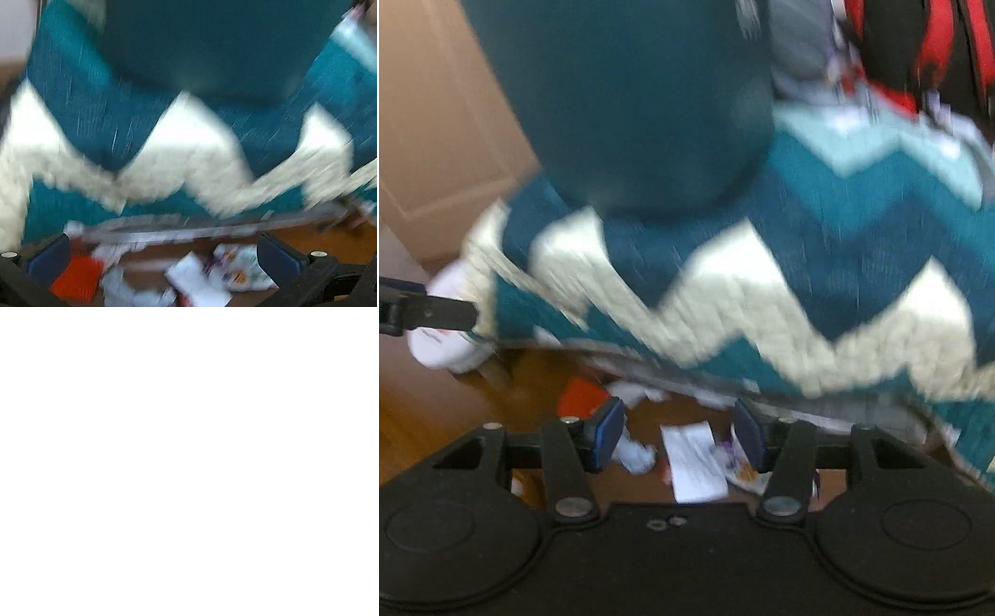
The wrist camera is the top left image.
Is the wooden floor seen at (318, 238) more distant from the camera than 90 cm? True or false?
false

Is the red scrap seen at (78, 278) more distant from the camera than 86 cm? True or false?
false

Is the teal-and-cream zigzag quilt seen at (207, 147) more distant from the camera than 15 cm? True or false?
true

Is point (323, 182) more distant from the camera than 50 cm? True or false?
false

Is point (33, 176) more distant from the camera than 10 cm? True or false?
true

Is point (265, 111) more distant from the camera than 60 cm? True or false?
false

